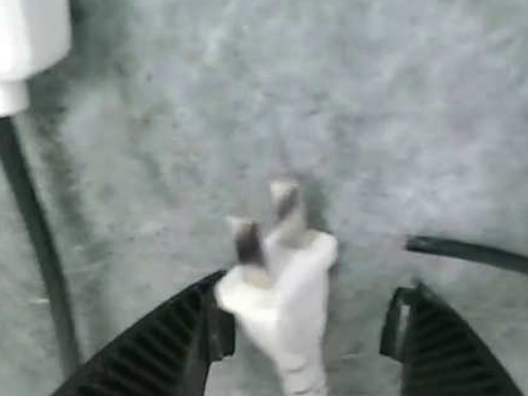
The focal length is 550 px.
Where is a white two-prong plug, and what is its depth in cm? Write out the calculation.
Location: (275, 291)
Edge pixels: (215, 291), (327, 298)
Apparent size = √((327 - 215)² + (298 - 291)²) = 112 px
Physical size ≈ 2.3 cm
Distance = focal length · physical size / apparent size = 550 · 2.3 / 112 = 11.3 cm
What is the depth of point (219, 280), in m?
0.115
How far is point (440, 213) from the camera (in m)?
0.108
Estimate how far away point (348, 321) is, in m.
0.122
